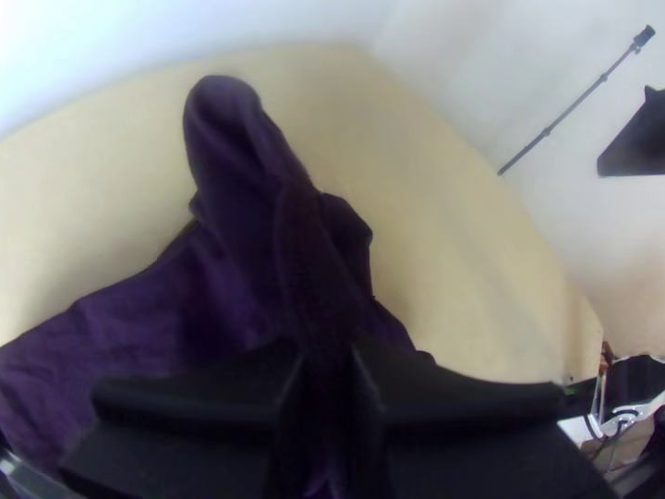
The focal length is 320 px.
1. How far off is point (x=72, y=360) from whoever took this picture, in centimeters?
15.1
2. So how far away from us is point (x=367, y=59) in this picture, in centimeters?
51.1
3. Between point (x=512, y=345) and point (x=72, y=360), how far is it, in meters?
0.425
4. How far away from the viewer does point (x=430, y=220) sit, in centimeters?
35.5
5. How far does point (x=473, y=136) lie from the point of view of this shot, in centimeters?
131.8
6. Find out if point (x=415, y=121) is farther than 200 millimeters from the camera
yes
